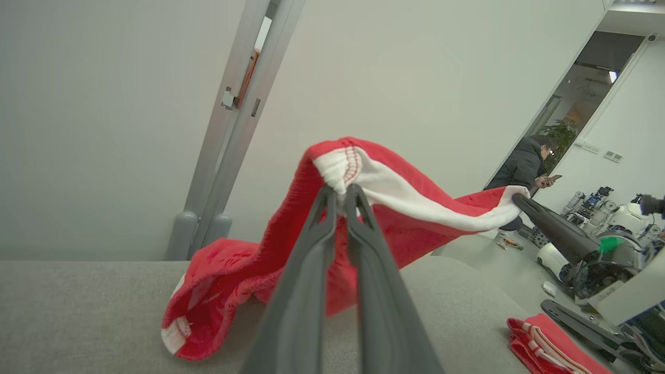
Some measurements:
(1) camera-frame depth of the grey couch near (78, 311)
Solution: 6.8 in.
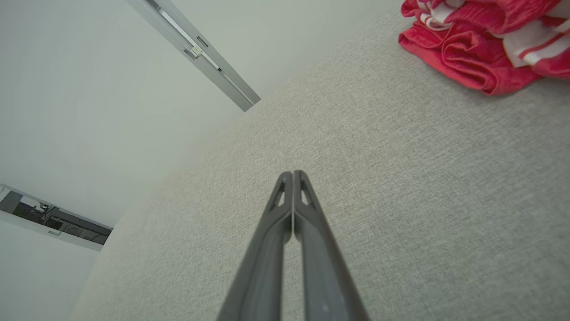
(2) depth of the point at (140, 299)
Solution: 11.2 in.
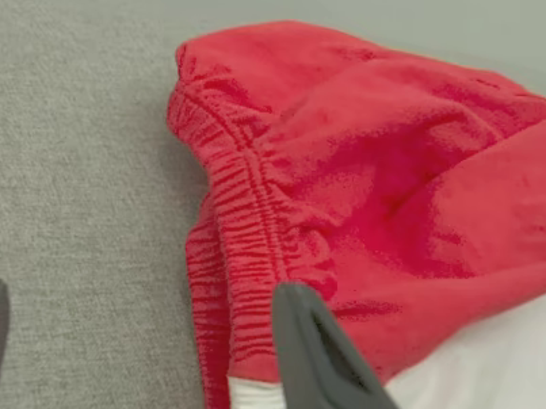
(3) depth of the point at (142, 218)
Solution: 9.0 in.
